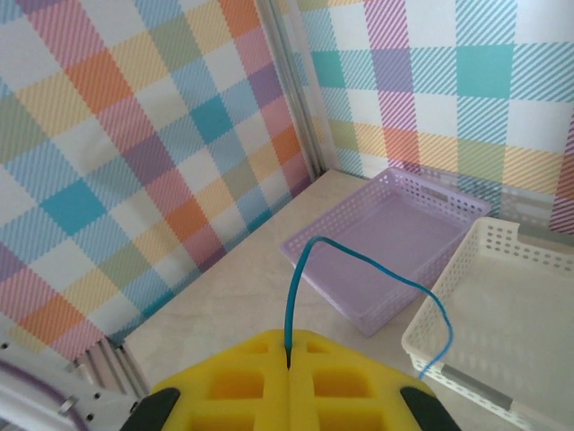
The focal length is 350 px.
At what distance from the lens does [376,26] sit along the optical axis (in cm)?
66.9

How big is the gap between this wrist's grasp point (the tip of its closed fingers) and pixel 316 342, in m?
0.01

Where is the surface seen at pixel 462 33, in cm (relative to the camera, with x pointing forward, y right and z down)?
(56.6, 29.1, -29.7)

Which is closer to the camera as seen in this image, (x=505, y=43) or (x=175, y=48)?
(x=505, y=43)

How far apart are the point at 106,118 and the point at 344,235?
556 mm

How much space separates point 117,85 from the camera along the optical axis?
26.50 inches

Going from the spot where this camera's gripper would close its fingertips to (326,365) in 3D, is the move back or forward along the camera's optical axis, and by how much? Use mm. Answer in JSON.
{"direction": "back", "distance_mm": 21}

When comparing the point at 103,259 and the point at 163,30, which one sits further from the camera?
the point at 103,259

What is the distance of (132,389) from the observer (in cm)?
69.8

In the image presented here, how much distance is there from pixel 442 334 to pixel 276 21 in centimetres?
75.0

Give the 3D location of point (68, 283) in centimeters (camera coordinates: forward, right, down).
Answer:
(72.7, -44.5, 13.8)

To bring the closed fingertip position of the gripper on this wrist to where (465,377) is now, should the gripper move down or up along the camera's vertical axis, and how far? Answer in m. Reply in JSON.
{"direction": "down", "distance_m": 0.167}

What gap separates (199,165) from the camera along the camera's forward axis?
33.05 inches

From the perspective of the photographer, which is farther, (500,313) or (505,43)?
(500,313)

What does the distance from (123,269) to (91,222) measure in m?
0.14

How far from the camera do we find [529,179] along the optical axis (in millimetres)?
632

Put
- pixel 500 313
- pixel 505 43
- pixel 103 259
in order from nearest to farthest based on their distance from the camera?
pixel 505 43
pixel 500 313
pixel 103 259

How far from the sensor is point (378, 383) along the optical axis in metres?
0.06

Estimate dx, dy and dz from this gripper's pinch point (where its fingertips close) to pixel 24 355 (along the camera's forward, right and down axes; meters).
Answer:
(0.229, -0.240, 0.092)

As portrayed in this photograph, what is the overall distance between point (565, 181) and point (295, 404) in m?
0.72

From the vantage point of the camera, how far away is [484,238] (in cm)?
63.7

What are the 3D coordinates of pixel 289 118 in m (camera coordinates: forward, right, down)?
(0.976, 0.018, -0.271)

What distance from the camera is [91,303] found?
770mm

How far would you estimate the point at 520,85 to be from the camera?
550mm

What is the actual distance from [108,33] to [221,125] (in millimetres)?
292

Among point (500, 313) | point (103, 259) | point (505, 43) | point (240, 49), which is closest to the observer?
point (505, 43)

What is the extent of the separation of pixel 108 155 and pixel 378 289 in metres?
0.59
